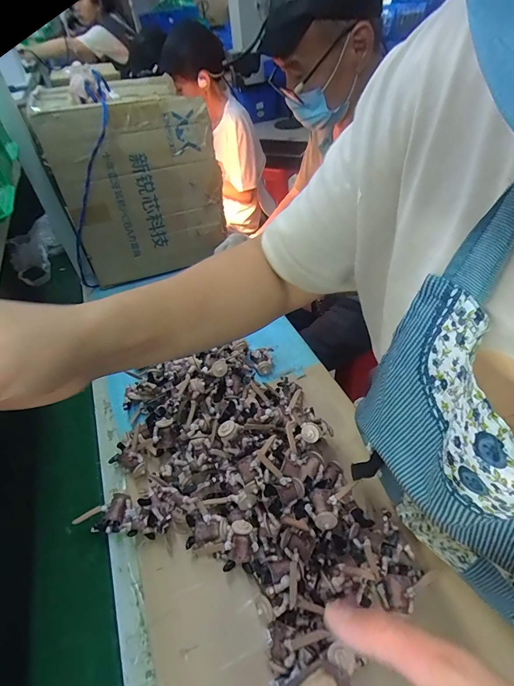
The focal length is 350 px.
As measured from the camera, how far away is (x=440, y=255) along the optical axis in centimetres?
21.9

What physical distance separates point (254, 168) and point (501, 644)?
1471mm

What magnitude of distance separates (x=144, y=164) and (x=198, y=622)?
876 millimetres

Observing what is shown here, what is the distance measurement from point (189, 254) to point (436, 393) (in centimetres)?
87.6

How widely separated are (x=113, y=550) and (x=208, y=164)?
83.3 cm

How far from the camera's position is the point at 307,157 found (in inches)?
37.77

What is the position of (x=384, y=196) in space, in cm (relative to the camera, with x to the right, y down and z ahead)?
(8.7, -10.0, 23.9)

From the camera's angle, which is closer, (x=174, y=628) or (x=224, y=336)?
(x=224, y=336)

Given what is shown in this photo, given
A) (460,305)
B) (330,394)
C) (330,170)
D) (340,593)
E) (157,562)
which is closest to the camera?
(460,305)

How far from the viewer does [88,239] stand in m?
0.85

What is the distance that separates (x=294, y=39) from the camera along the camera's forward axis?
56.9 centimetres

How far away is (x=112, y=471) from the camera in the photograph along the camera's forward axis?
585 mm

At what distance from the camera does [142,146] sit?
2.611 feet

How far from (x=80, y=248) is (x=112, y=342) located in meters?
0.77

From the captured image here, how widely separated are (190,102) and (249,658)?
1023mm

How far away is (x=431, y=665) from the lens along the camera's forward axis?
148 millimetres

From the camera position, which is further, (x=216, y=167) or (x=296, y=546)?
(x=216, y=167)

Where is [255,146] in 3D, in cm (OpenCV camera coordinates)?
(-0.8, -78.5, 140.2)

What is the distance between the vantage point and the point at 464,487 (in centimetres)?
18.6

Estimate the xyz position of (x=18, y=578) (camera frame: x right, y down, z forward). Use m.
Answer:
(-0.324, 0.319, 0.476)

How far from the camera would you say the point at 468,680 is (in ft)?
0.46

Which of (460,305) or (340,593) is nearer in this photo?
(460,305)

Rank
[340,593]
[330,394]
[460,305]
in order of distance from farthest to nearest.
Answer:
[330,394] → [340,593] → [460,305]
